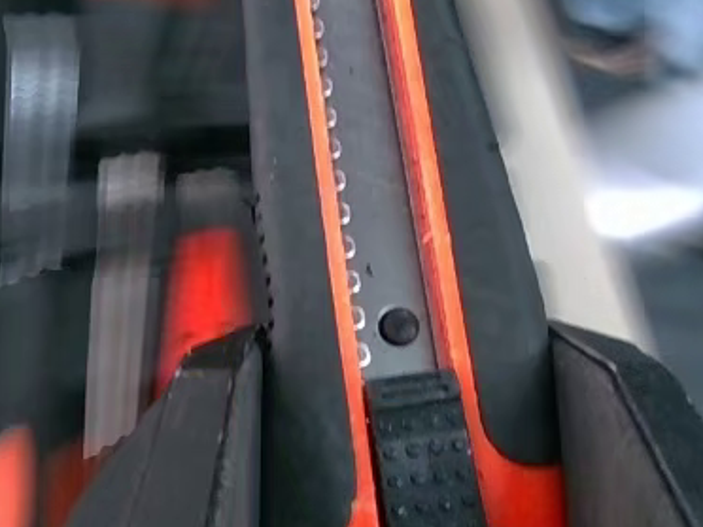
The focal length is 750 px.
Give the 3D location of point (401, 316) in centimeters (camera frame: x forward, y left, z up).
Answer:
(9.4, -0.6, -0.7)

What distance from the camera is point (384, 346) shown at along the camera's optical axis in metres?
0.092

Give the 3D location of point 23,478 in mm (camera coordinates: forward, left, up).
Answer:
(149, 67, -44)

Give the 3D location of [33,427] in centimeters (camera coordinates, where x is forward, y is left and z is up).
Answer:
(15.5, 6.7, -3.5)

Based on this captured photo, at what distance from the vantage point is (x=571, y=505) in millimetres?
81

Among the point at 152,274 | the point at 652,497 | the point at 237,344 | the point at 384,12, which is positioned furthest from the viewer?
the point at 152,274

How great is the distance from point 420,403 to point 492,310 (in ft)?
0.051

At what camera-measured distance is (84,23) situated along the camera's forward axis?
0.696 ft

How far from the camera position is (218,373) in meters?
0.078

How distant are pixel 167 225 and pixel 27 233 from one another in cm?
3.3

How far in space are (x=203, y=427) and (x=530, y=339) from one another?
4.3 centimetres

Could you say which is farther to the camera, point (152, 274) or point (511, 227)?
point (152, 274)

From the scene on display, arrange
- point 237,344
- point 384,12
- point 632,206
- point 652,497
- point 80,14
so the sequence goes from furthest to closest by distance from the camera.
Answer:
point 632,206
point 80,14
point 384,12
point 237,344
point 652,497

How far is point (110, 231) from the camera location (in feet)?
0.588

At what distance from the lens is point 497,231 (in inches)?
3.89

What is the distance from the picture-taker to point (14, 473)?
0.148m

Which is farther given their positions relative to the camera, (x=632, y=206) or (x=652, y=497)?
(x=632, y=206)

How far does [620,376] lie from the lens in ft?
0.244

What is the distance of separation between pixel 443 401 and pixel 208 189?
116mm

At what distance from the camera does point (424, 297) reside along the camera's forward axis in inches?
3.76

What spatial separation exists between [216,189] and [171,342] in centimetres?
4.1

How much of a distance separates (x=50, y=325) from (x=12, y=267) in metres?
0.018

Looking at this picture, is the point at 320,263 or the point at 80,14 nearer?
the point at 320,263
